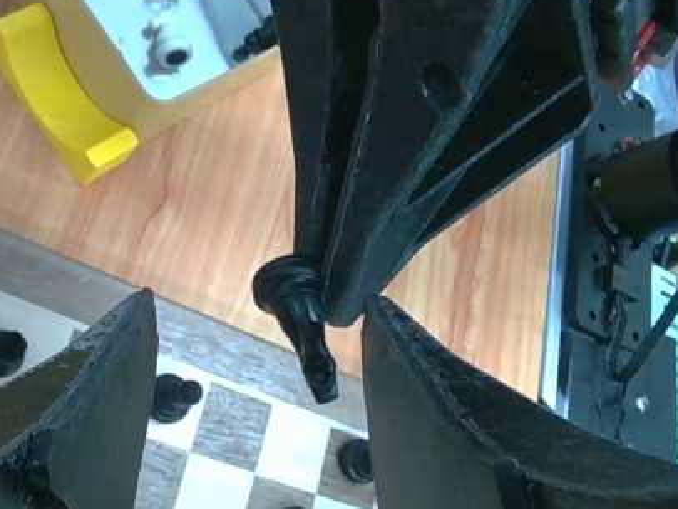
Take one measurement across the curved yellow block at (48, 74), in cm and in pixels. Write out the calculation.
Physical size ≈ 7.8 cm
Edge pixels: (7, 16), (113, 167)
Size in pixels = √((113 − 7)² + (167 − 16)²) = 184 px
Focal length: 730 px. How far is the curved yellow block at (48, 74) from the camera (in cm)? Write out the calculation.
Depth = focal length × physical size / size in pixels = 730 × 7.8 / 184 = 30.9 cm
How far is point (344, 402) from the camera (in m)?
0.331
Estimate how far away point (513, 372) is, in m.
0.418
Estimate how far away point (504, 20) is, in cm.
10.1
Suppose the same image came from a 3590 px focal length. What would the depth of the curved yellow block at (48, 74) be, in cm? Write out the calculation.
Depth = focal length × physical size / size in pixels = 3590 × 7.8 / 184 = 152.2 cm
